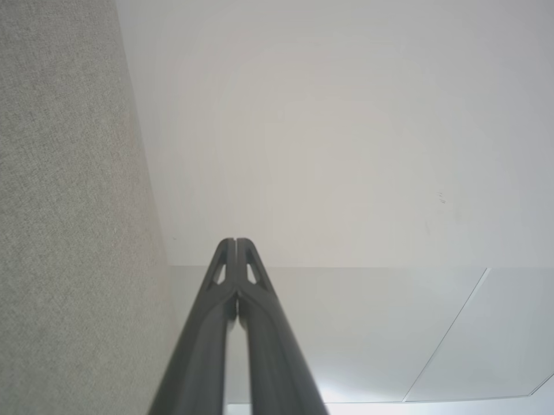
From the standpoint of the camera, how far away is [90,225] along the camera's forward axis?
0.210 meters

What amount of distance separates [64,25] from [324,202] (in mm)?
390

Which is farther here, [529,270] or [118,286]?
[529,270]

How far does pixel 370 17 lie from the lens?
0.328 metres

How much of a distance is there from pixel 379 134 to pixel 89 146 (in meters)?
0.358

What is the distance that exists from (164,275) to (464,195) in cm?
48.8

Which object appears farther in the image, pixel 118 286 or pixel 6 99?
pixel 118 286

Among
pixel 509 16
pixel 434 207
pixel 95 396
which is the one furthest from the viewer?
pixel 434 207

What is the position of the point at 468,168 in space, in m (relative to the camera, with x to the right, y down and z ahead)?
(0.282, -0.059, 0.449)

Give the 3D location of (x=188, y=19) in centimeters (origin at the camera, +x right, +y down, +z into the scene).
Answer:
(-11.9, -25.6, 36.0)

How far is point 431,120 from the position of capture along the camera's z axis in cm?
40.2

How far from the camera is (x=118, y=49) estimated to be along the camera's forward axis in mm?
268

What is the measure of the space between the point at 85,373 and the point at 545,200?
26.21 inches

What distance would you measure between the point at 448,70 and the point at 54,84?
0.420 meters

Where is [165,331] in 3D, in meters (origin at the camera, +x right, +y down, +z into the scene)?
(-0.174, 0.195, 0.426)

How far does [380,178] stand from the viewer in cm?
44.9

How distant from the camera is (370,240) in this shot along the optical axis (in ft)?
1.698

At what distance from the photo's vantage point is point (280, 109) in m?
0.378

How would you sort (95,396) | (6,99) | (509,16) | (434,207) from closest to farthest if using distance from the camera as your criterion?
(6,99), (95,396), (509,16), (434,207)

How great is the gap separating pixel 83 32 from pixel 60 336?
0.764ft

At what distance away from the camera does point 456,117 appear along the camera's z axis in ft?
1.320

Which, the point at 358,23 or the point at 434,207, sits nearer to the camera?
the point at 358,23

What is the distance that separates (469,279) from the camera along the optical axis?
0.583 meters
